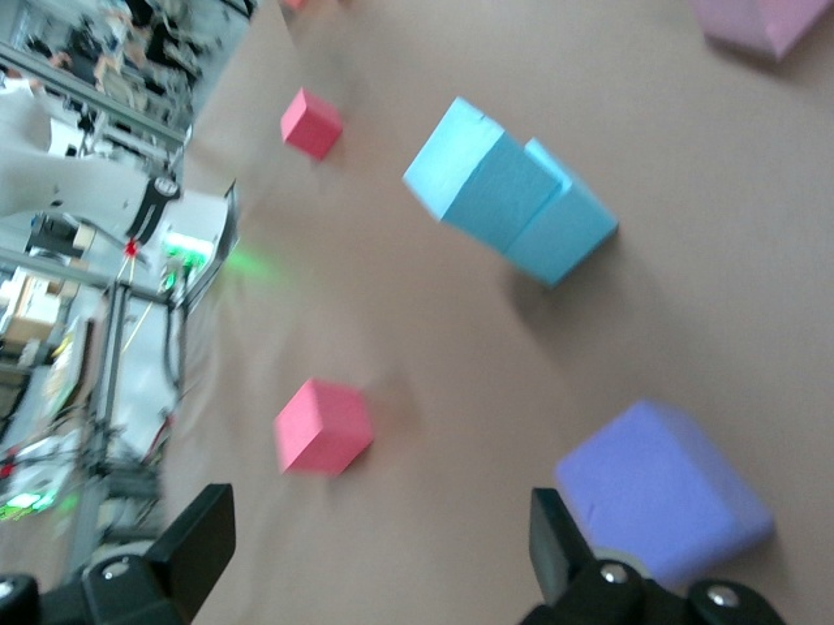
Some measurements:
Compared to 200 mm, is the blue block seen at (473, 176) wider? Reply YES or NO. NO
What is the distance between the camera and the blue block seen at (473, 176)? 28.9 cm.
